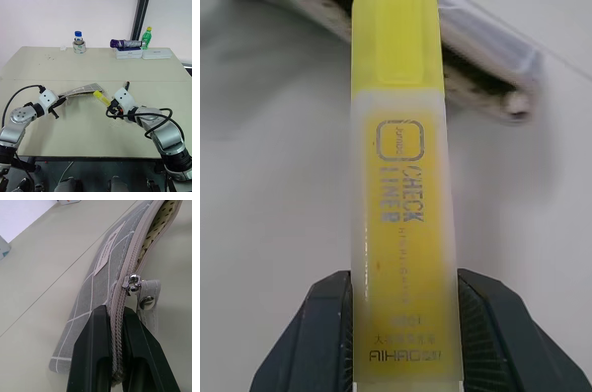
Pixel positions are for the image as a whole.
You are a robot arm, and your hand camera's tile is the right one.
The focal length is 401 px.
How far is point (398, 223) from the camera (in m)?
0.09
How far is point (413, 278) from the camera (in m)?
0.09
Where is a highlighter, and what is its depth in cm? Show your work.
Location: (401, 192)
Edges: (354, 206), (451, 204)
Span in the image = √((451 − 354)² + (206 − 204)²) = 97 px
Actual span ≈ 2.2 cm
Depth = focal length × actual span ÷ span in the image = 401 × 2.2 ÷ 97 = 9.1 cm
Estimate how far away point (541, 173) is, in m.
0.19
